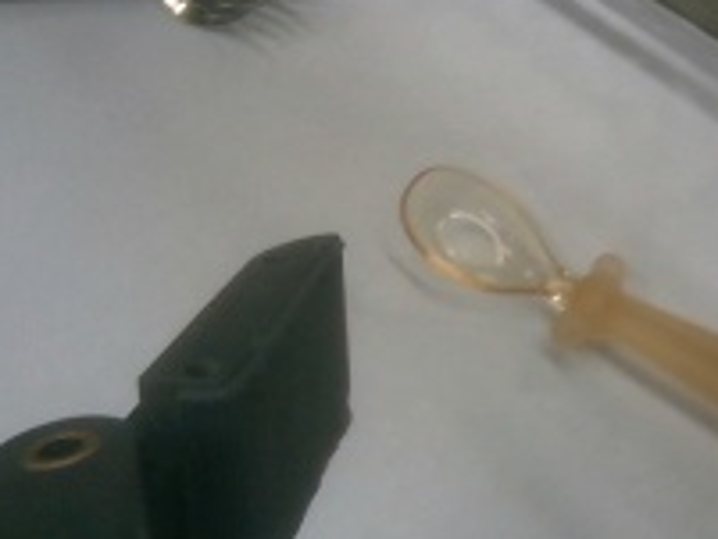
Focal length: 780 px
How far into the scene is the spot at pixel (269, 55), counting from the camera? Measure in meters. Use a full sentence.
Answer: The spot at pixel (269, 55) sits 0.264 m from the camera.
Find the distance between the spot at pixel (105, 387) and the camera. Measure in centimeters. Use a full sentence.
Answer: The distance from the camera to the spot at pixel (105, 387) is 21.3 cm.
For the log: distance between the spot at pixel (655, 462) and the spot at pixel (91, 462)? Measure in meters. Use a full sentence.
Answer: The segment joining the spot at pixel (655, 462) and the spot at pixel (91, 462) has a length of 0.137 m.
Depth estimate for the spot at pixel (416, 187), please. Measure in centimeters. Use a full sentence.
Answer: From the lens, the spot at pixel (416, 187) is about 22.3 cm away.
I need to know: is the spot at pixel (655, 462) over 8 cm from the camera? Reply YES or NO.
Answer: YES
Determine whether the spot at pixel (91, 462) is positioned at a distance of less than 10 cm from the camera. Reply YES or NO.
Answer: YES
